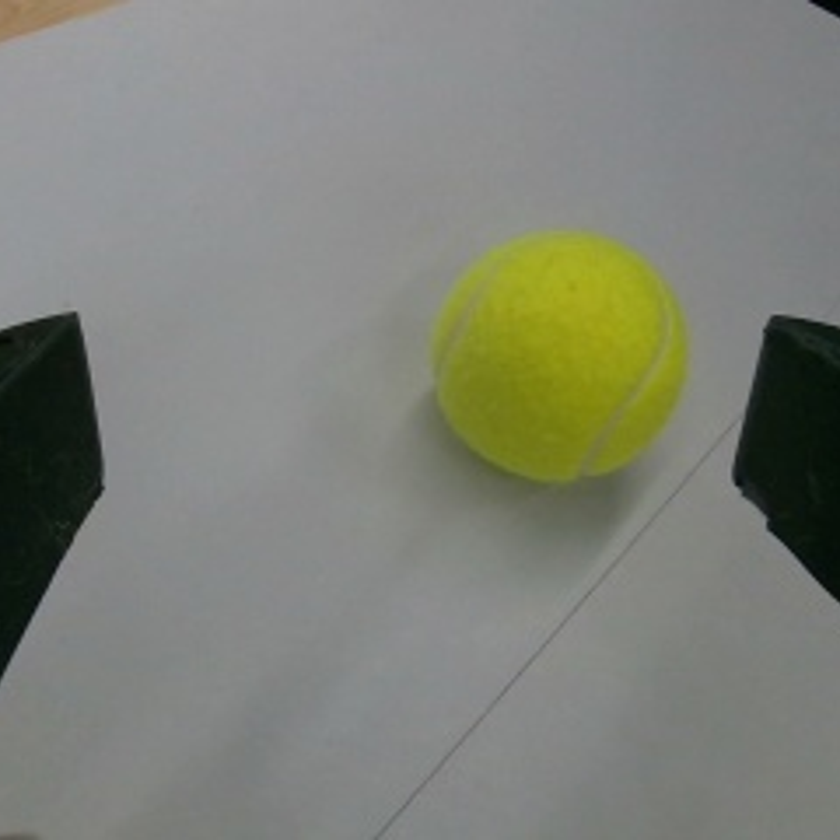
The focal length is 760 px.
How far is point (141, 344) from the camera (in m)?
0.231
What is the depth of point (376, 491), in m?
0.214
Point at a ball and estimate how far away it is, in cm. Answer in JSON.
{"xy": [561, 355], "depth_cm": 17.6}
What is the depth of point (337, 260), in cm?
26.1
